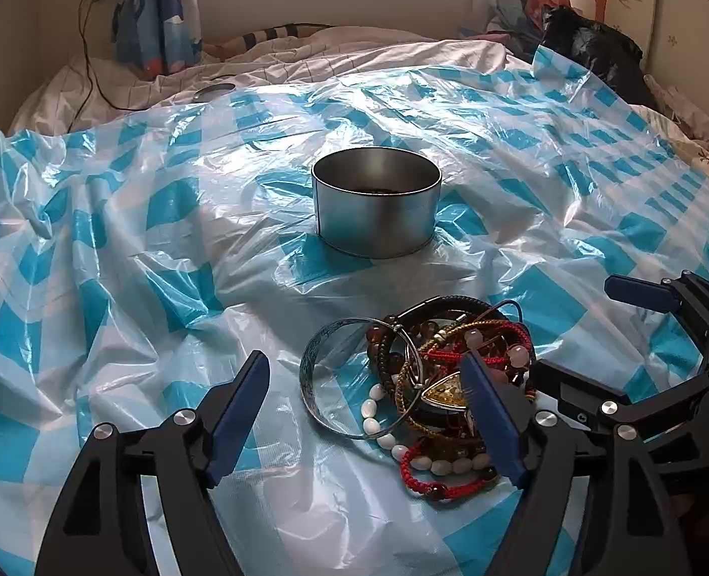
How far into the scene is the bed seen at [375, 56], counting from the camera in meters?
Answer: about 0.621 metres
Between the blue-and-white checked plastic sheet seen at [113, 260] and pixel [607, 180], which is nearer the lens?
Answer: the blue-and-white checked plastic sheet seen at [113, 260]
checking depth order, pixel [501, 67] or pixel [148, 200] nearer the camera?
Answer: pixel [148, 200]
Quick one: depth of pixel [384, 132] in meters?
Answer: about 0.335 metres
